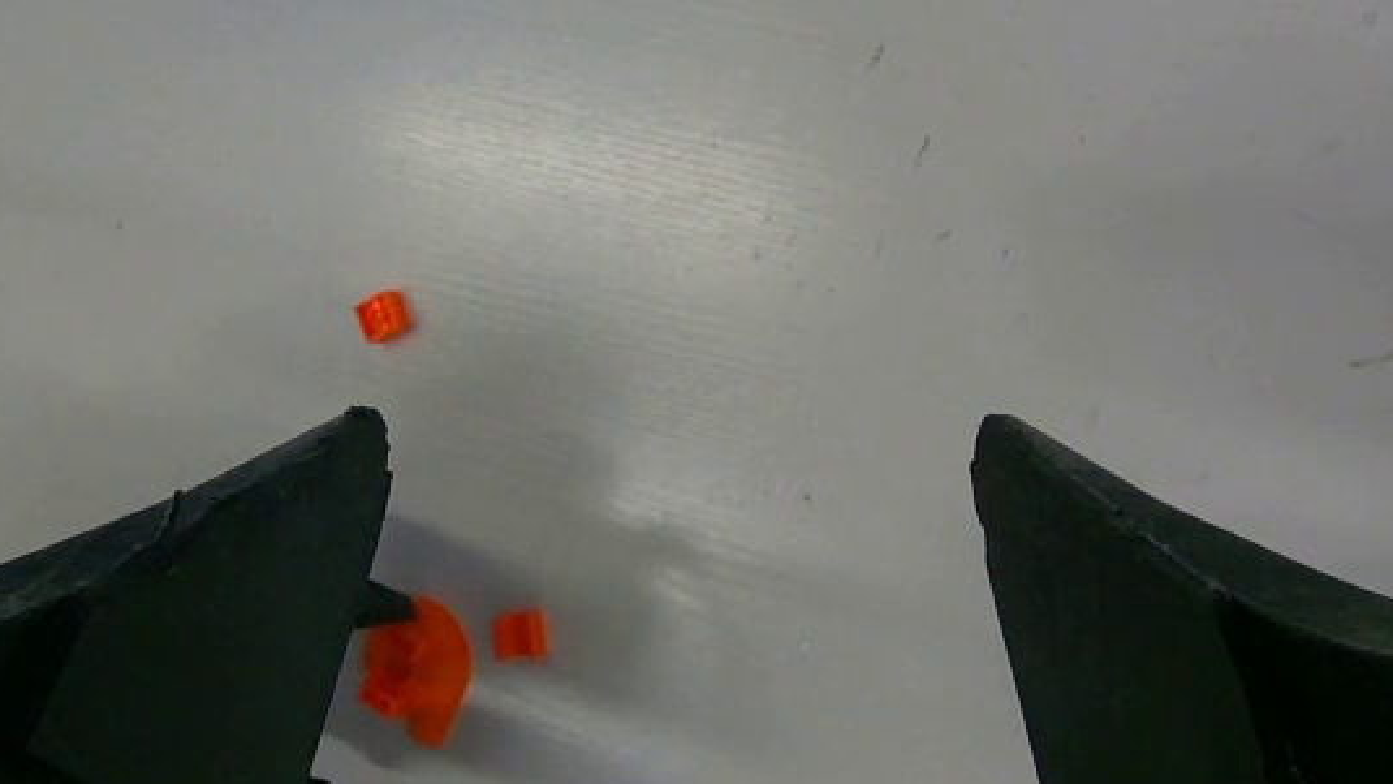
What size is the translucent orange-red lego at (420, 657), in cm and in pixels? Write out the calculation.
Actual size ≈ 4.7 cm
Edges: (391, 717), (446, 607)
Size in pixels = √((446 - 391)² + (717 - 607)²) = 123 px
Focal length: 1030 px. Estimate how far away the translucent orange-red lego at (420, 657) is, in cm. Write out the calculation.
Depth = focal length · actual size / size in pixels = 1030 · 4.7 / 123 = 39.4 cm
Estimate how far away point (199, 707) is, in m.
0.097
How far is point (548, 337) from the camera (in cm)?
38.0
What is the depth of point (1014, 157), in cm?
33.3
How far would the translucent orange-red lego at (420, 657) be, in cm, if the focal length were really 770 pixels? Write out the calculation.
Depth = focal length · actual size / size in pixels = 770 · 4.7 / 123 = 29.4 cm
